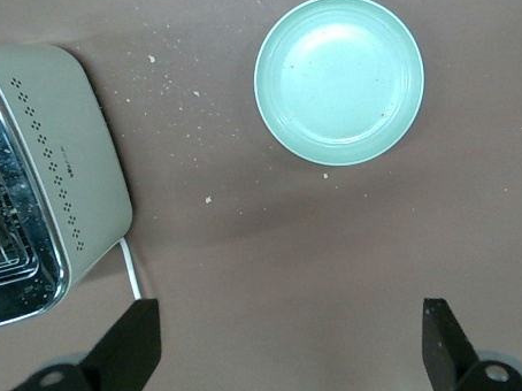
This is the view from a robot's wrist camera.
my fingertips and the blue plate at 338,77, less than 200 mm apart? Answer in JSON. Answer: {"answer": false}
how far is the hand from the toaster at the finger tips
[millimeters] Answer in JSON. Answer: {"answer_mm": 310}
